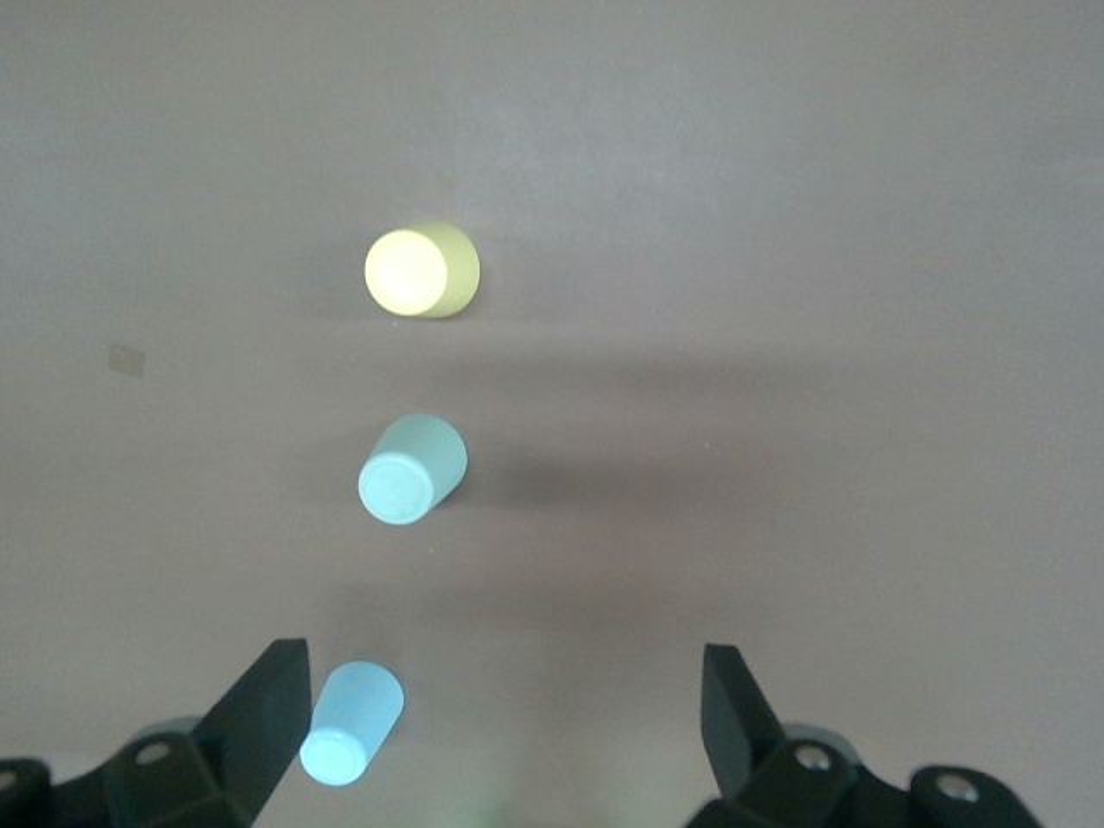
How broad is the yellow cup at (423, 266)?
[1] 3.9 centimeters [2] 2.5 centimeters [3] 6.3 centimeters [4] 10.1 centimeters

3

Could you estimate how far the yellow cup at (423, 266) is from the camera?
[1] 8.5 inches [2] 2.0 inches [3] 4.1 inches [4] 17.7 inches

4

